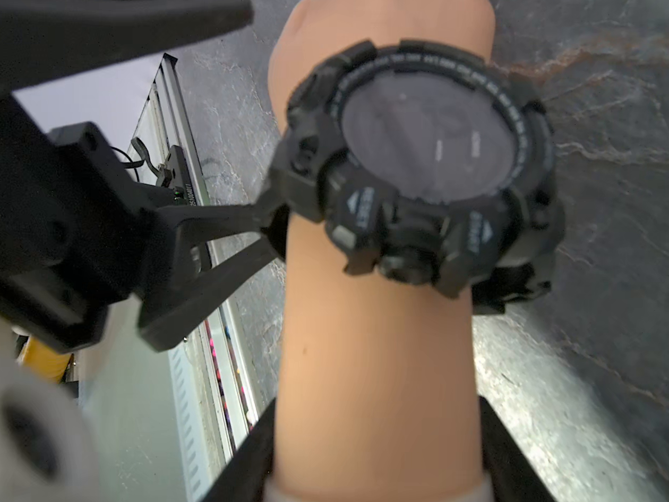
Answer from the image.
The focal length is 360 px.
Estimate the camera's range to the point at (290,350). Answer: 7.9 centimeters.
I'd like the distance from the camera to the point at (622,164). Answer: 11.5 centimeters.
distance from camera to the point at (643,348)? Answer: 10.9 centimeters.
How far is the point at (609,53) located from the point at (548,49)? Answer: 2.4 centimeters.
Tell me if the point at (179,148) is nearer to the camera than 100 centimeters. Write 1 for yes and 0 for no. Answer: 1
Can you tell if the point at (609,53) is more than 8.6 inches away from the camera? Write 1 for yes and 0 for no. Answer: 0
